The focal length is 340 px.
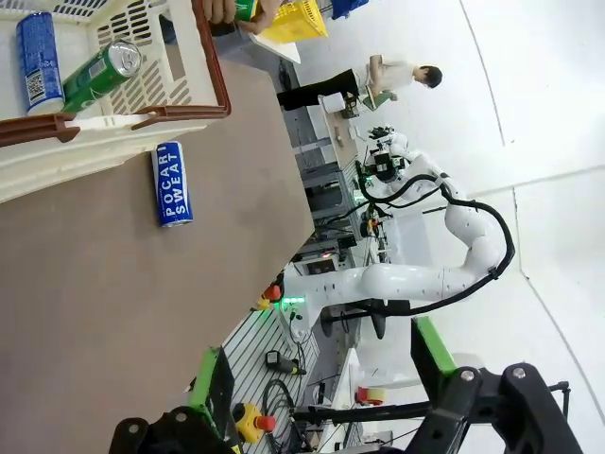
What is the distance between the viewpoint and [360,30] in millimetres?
3677

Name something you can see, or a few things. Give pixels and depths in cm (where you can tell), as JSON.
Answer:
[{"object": "inner green can", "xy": [99, 75], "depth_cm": 31.1}, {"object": "Shopping basket", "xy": [66, 156]}, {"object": "inner blue can", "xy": [38, 57], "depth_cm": 26.8}, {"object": "loose blue can", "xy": [172, 182], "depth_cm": 50.0}]

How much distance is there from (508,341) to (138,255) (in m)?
3.670

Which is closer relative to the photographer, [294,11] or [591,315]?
[294,11]

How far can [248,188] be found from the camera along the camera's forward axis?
0.815 meters

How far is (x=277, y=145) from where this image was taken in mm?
1048

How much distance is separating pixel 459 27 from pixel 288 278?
380.3 centimetres

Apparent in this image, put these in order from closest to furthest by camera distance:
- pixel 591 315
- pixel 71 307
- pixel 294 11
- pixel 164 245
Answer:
pixel 71 307 < pixel 164 245 < pixel 294 11 < pixel 591 315

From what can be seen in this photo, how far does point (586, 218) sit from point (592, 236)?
0.988 ft

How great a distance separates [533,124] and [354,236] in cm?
276.8

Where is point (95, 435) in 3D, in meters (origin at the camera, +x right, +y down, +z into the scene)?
(-0.249, 0.243, 0.305)

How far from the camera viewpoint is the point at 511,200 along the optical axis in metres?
3.788

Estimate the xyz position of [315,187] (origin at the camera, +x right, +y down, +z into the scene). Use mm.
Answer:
(119, -422, 3200)

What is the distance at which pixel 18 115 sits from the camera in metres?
0.281

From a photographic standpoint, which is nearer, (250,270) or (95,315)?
(95,315)

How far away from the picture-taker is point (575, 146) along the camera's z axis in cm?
318.8

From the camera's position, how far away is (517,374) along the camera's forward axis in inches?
3.43

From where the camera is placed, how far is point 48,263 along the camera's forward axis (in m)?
0.313
